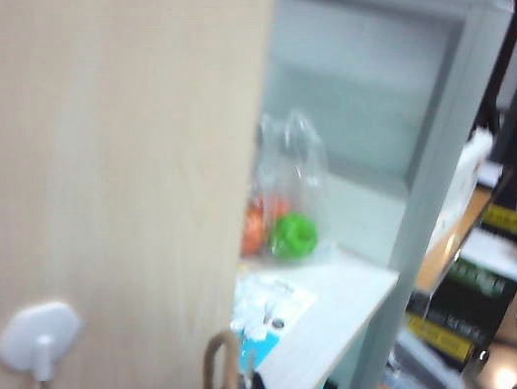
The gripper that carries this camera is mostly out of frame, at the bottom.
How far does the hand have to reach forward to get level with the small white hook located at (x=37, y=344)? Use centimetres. Approx. 6.7 cm.
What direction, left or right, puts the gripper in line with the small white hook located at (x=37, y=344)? Left.
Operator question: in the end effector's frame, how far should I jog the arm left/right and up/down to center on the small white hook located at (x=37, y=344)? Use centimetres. Left: 9.4 cm / down: 5.7 cm.
